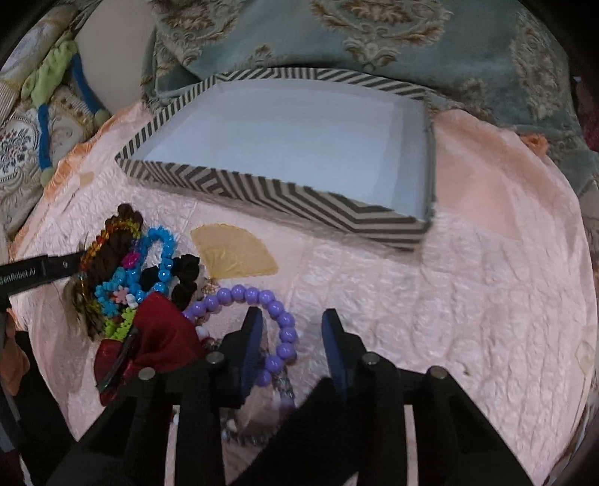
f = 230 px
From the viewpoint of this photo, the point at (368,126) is 0.214 meters away.
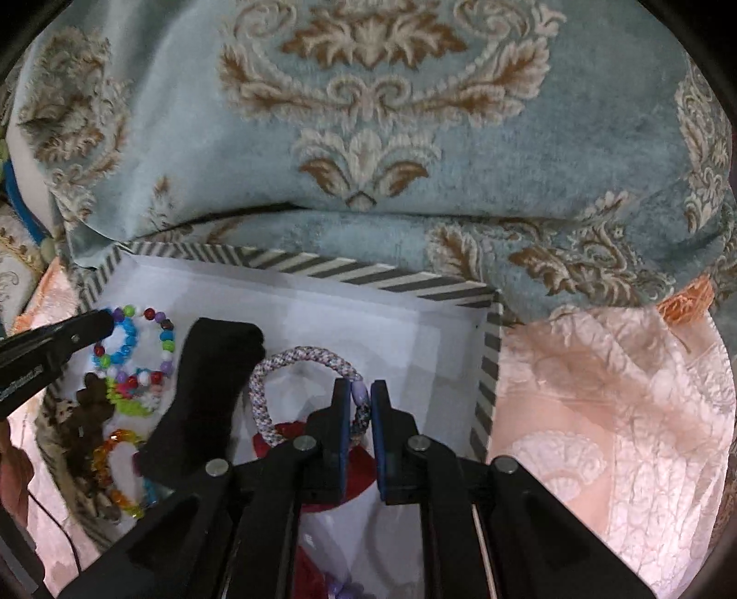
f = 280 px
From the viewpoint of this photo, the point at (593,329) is 0.111 meters away.
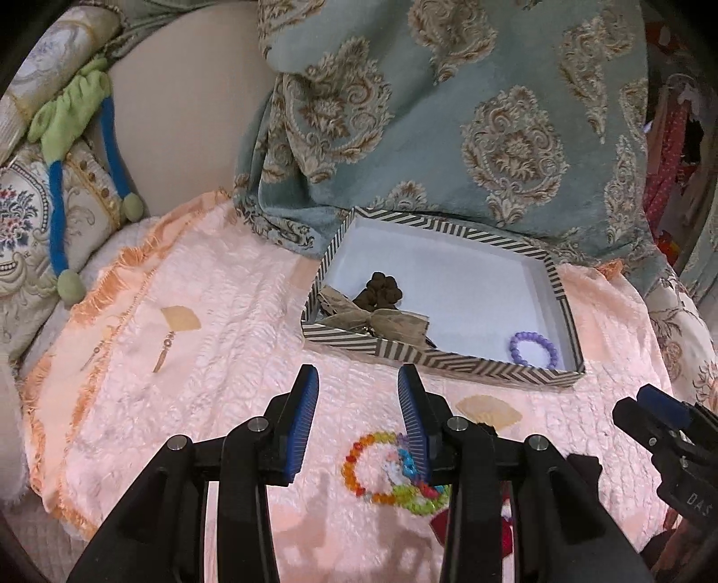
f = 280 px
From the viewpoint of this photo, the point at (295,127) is 0.329 meters away.
